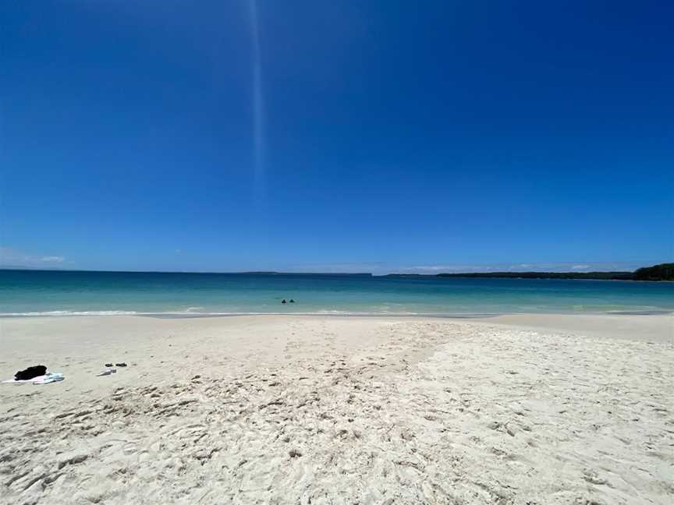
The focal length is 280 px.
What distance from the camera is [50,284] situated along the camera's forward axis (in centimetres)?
3925

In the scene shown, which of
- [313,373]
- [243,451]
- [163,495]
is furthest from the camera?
[313,373]

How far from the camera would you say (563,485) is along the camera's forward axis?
10.0 ft

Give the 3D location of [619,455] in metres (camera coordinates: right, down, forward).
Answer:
(3.53, 2.55, 3.51)

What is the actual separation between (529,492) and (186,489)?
3.61 meters

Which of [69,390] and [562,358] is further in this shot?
[562,358]

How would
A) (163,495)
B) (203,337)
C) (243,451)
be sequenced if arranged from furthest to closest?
(203,337) > (243,451) > (163,495)

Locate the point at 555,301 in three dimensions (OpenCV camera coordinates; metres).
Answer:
(21.23, 4.82, 27.30)

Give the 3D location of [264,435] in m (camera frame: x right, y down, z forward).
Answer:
(-1.01, 2.53, 3.88)

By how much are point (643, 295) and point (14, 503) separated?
178 feet

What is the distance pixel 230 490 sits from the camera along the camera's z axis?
9.69 ft

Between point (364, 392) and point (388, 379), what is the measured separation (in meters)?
0.81

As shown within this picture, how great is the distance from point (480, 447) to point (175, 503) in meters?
3.57

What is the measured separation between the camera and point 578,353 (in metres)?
7.74

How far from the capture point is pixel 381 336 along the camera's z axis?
9.88 m

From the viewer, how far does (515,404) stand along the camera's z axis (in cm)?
471

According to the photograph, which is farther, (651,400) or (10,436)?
(651,400)

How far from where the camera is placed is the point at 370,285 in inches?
2217

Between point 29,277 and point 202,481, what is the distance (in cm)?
9114

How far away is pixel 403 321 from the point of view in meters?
13.9

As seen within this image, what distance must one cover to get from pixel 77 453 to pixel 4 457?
0.78 meters

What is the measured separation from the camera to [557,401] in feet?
15.9

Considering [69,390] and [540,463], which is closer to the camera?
[540,463]
